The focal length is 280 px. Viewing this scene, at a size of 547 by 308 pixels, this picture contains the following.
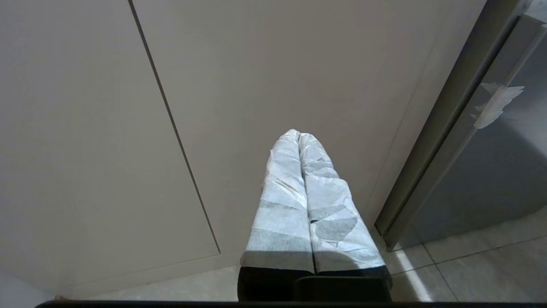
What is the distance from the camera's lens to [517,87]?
0.434 metres

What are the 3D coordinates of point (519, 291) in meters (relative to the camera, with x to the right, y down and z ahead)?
(0.760, 0.421, 0.861)

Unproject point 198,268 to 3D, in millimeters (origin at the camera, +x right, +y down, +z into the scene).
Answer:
(-228, 338, 834)

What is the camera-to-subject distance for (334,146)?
1.772 feet

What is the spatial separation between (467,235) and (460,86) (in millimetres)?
697

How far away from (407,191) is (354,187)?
160 millimetres

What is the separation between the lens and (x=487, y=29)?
1.414ft

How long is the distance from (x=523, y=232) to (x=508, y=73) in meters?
0.858

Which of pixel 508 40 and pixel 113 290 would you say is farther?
pixel 113 290

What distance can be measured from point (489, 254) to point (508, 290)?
0.110 meters

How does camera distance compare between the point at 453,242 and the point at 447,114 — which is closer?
the point at 447,114

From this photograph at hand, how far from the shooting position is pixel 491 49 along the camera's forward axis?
44.6 cm

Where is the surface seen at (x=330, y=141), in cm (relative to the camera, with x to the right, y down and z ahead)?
(10.7, -2.7, 52.7)

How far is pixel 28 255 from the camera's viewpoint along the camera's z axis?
60.7 cm

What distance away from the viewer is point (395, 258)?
91.3cm

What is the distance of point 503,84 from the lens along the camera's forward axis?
435 millimetres

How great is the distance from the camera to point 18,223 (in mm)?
523

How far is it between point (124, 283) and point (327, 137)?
0.745 m

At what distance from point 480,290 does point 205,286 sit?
851 millimetres

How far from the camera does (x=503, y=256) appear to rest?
0.924 meters
